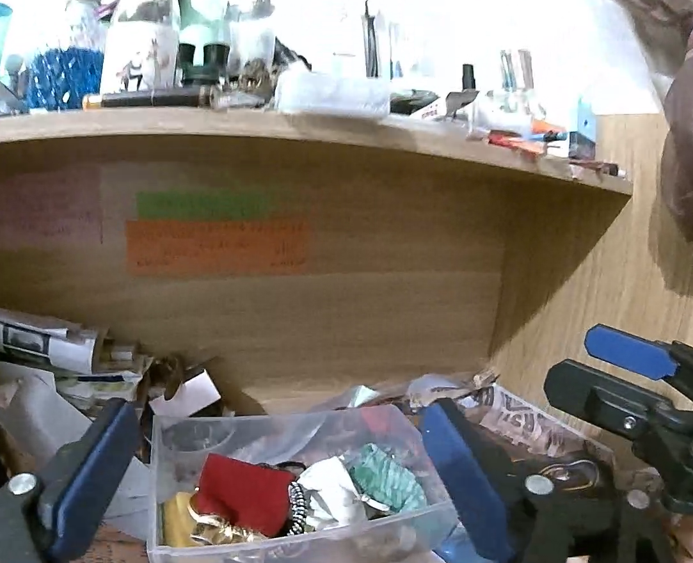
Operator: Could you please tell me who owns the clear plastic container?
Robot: I'm afraid the photo can't show who owns it.
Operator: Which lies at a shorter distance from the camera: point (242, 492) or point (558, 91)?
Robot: point (242, 492)
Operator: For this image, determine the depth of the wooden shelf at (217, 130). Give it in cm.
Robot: 19.5
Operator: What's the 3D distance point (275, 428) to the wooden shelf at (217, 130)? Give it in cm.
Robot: 30.2
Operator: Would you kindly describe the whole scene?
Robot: A clear plastic container holding a red item, white and green fabric-like items and some shiny pieces sits in a cluttered wooden shelving unit, with dark gripper fingers with blue pads in the foreground. Papers are piled around the container, and green and orange notes are on the back panel. The shelf above is crowded with jars, bottles and other small items.
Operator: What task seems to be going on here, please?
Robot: Possibly picking up or moving a plastic container.
